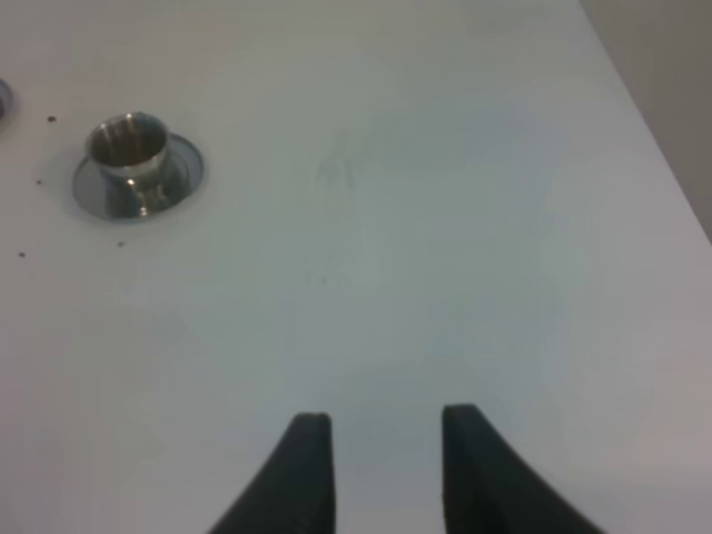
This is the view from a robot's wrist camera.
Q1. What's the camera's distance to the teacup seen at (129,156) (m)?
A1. 0.518 m

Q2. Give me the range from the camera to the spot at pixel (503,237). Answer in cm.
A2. 49.8 cm

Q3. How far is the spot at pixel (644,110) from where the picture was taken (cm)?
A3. 65.2 cm

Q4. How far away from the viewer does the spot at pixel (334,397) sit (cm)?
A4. 41.6 cm

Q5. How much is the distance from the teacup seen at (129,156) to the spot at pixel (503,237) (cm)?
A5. 29.1 cm

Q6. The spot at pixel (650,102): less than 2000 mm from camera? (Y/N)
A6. Y

